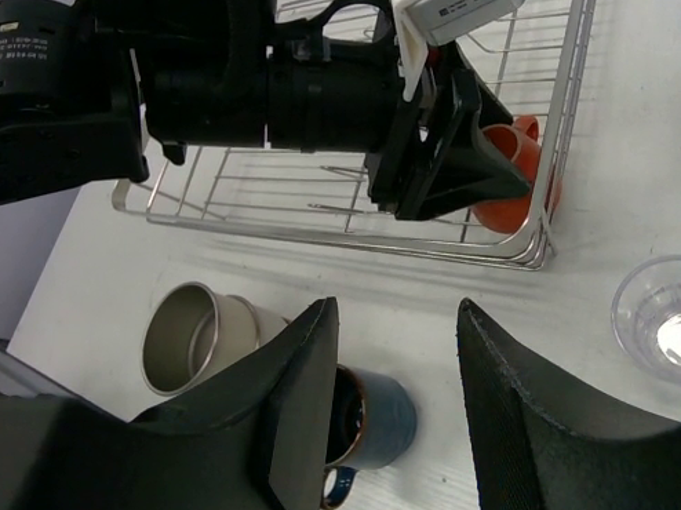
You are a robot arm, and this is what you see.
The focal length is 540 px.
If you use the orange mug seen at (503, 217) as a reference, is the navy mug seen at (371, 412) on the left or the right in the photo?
left
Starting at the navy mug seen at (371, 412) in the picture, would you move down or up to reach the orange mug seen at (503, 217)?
up
